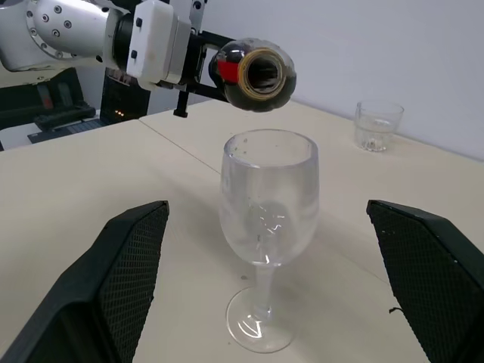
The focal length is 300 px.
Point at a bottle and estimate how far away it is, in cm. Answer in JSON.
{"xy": [251, 69], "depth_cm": 19.6}
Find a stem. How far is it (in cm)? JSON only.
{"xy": [261, 308], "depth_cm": 26.5}
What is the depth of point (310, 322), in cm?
25.5
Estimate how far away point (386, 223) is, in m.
0.091
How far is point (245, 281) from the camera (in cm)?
28.9
